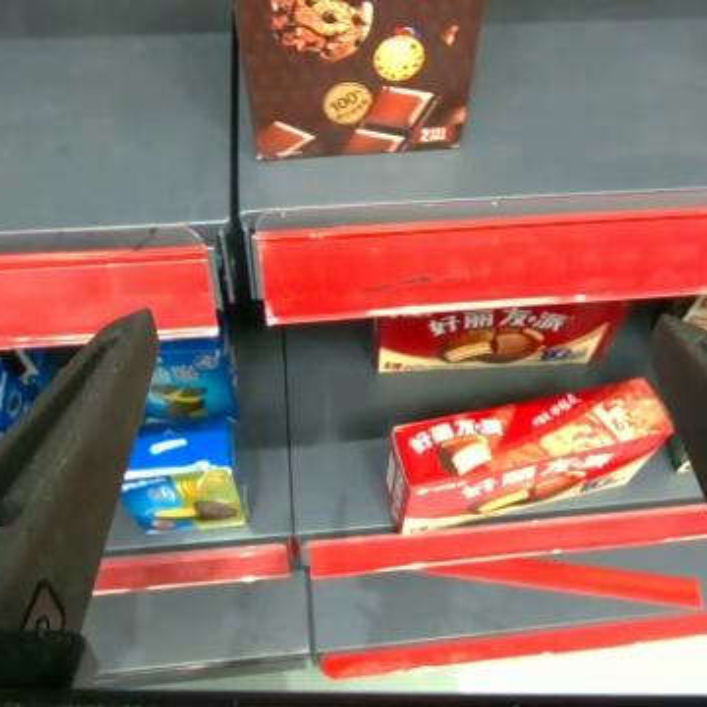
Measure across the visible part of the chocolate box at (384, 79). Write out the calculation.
Actual span ≈ 10.3 cm
Edge pixels: (246, 79), (470, 79)
Span in pixels = 470 - 246 = 224 px
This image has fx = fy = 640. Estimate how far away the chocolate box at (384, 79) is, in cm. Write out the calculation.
Distance = focal length · actual span / span in pixels = 640 · 10.3 / 224 = 29.4 cm
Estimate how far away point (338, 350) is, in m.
0.74
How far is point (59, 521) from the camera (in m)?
0.08
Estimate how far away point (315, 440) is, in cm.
68.3
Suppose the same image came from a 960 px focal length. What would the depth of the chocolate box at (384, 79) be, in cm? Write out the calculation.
Distance = focal length · actual span / span in pixels = 960 · 10.3 / 224 = 44.1 cm
